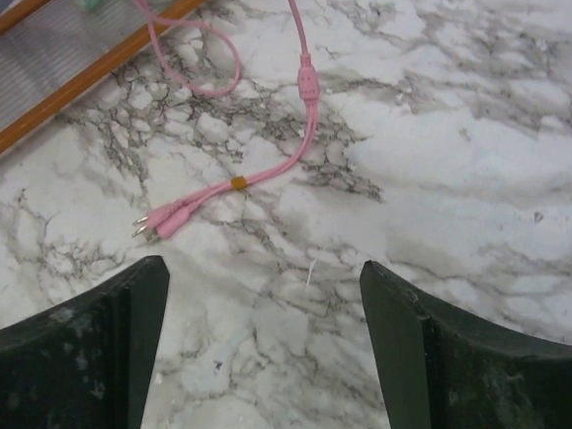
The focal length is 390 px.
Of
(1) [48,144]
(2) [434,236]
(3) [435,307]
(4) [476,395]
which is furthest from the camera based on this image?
(1) [48,144]

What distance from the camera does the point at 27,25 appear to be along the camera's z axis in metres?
0.462

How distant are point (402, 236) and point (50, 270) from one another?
0.972 ft

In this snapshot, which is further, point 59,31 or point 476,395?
point 59,31

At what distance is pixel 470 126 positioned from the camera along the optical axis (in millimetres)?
303

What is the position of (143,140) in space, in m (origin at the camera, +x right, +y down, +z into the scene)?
(-0.135, -0.070, 0.364)

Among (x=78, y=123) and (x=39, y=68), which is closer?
(x=78, y=123)

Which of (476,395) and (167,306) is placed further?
(167,306)

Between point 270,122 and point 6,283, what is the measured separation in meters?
0.276

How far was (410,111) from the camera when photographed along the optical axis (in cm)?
31.8

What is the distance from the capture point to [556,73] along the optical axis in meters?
0.305

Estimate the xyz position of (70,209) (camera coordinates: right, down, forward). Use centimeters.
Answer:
(-19.9, -0.5, 35.2)

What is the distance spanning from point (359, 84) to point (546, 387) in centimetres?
32.1

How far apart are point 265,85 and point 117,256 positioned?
0.201 metres

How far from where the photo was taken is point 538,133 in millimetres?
289

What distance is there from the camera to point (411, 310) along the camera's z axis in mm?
93

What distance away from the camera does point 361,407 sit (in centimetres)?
24.4

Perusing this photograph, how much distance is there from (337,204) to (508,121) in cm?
14.5

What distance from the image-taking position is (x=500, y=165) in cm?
28.6

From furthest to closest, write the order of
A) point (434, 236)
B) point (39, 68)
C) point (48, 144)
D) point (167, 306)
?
point (39, 68), point (48, 144), point (167, 306), point (434, 236)

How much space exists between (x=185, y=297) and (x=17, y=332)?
218 millimetres

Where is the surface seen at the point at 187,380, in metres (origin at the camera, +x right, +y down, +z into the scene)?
(-0.071, 0.118, 0.272)

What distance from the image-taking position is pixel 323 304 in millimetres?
274
